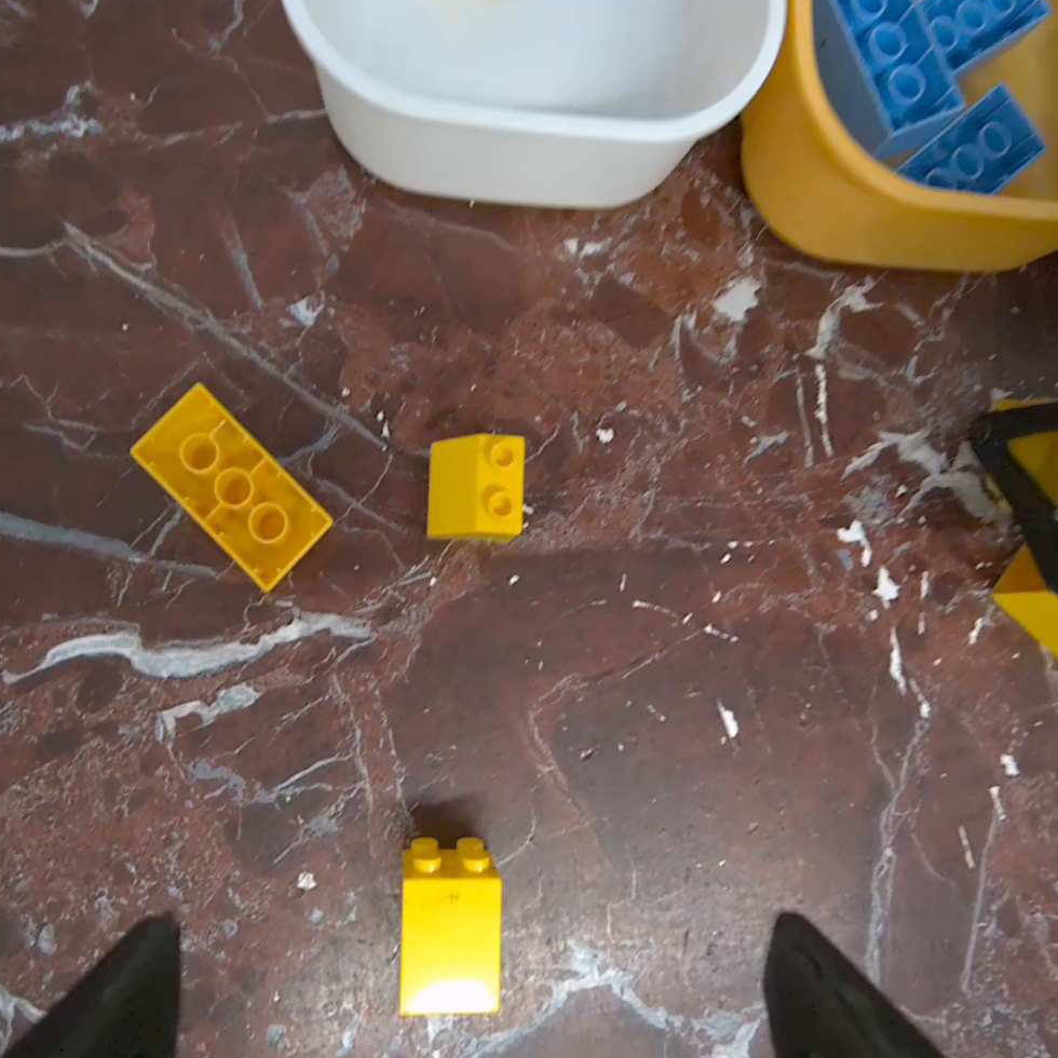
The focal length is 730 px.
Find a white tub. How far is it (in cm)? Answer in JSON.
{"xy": [536, 84], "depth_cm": 29.3}
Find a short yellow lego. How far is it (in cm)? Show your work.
Position in the image: (478, 466)
Opposite edges: (430, 485), (523, 489)
Size in pixels = √((523 - 430)² + (489 - 485)²) = 93 px
Actual size ≈ 3.4 cm
Depth = focal length · actual size / size in pixels = 730 · 3.4 / 93 = 26.7 cm
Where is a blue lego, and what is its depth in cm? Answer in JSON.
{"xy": [889, 80], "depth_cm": 25.9}
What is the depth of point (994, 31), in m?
0.301
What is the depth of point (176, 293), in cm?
27.2
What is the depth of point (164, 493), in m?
0.265
